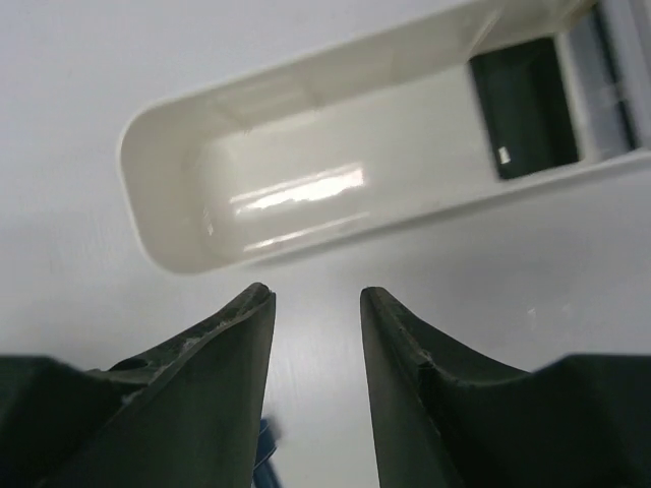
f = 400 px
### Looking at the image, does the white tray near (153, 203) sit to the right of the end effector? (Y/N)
N

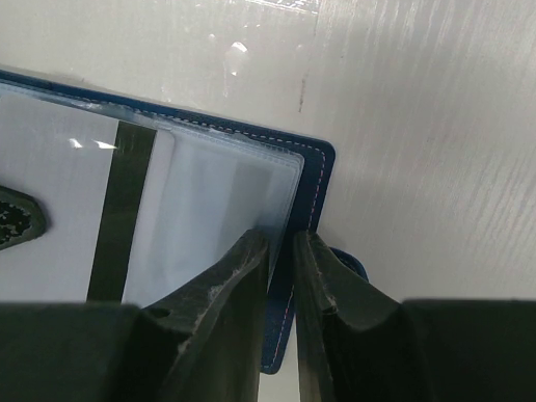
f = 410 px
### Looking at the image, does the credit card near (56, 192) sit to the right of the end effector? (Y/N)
N

